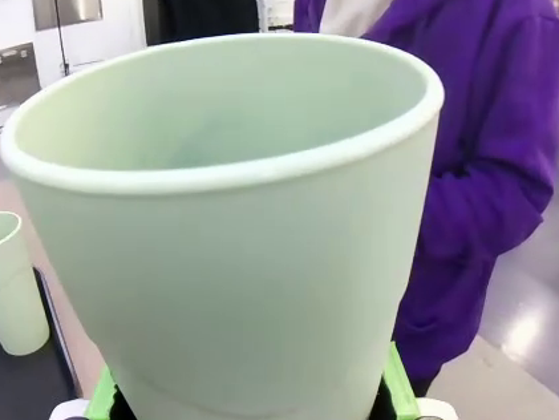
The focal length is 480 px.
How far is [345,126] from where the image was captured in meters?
0.10

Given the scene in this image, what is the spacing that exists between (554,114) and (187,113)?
20.35 inches

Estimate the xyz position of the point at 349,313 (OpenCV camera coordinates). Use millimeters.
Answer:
(11, 16, 73)

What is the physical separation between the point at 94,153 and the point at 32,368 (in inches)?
19.51

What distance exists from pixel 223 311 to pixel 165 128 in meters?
0.06

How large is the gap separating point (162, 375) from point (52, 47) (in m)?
4.36

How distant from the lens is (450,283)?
63.4cm

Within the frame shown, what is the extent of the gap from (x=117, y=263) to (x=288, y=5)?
3.35 meters

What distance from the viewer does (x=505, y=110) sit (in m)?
0.50

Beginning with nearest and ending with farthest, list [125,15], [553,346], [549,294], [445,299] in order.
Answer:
[445,299] < [553,346] < [549,294] < [125,15]

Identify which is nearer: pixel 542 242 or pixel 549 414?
pixel 549 414

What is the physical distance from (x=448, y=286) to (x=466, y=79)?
0.28 meters

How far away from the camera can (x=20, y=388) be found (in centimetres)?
45.6

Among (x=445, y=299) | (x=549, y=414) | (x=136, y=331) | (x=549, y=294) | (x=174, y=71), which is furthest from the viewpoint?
(x=549, y=294)

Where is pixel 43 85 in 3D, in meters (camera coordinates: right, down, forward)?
(-2.056, -1.114, 3.781)

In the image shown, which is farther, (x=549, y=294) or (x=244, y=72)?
(x=549, y=294)

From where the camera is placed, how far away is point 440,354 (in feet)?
2.22

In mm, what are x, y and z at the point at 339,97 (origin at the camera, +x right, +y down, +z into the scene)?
(13, -25, 104)

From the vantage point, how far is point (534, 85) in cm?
47.5

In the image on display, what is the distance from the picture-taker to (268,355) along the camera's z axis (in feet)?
0.23

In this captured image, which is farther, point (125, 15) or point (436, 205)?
point (125, 15)

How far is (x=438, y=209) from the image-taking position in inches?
21.40

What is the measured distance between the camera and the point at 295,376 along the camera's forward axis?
77 millimetres
